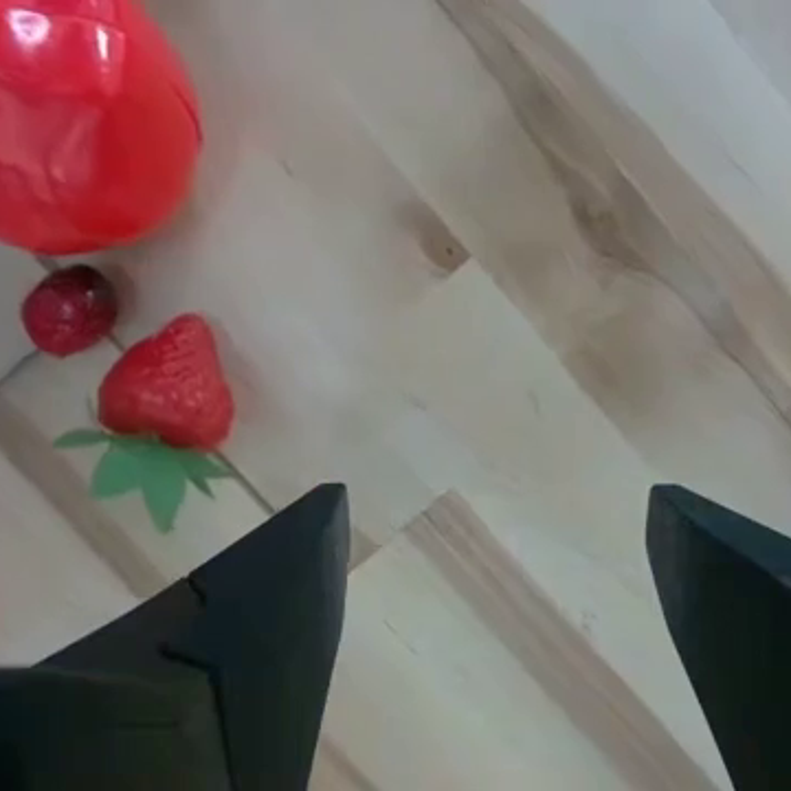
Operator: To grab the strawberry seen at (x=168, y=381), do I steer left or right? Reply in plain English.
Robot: To line up with the strawberry seen at (x=168, y=381), the gripper must shift left.
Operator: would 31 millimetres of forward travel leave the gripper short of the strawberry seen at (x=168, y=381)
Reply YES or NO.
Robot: YES
